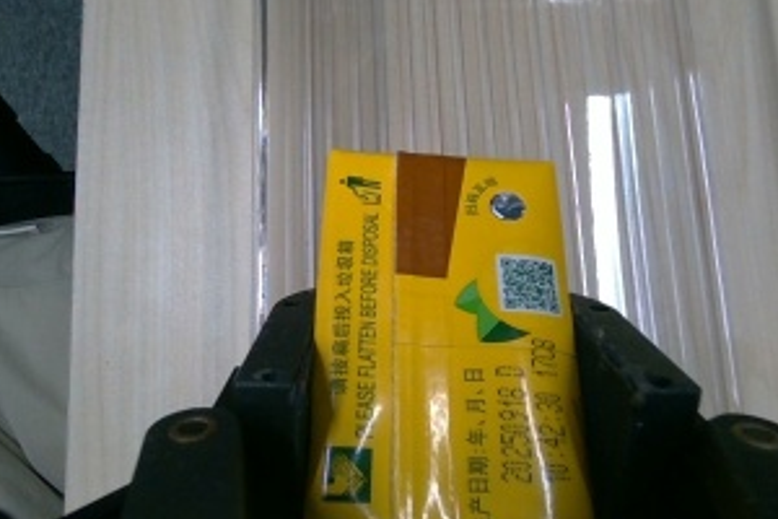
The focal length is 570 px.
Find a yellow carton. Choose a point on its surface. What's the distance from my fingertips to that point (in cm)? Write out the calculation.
Where the fingertips would meet: at (427, 323), depth ≈ 11.2 cm
Yellow carton: at (449, 476), depth ≈ 6.7 cm
Forward = object depth - fingertip depth = 6.7 - 11.2 = -4.5 cm
Right of the fingertips ≈ -0.1 cm
Down from the fingertips ≈ 1.6 cm
Straight-line distance = √(forward² + right² + down²) = √((-4.5)² + (-0.1)² + 1.6²) = 4.8 cm
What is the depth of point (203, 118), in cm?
21.9
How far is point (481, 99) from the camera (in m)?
0.221
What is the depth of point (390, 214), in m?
0.082
